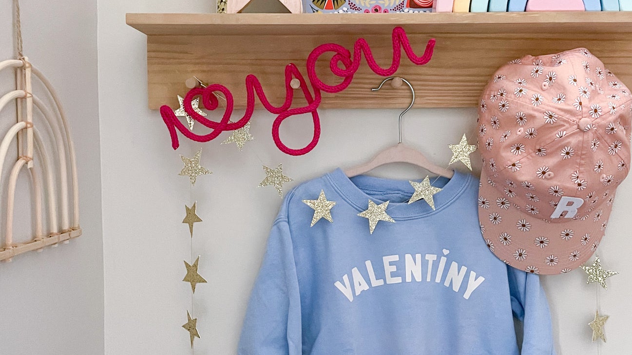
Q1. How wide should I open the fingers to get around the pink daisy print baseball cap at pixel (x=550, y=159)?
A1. 0.168 metres.

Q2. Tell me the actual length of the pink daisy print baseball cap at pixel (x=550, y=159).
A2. 0.251 metres.

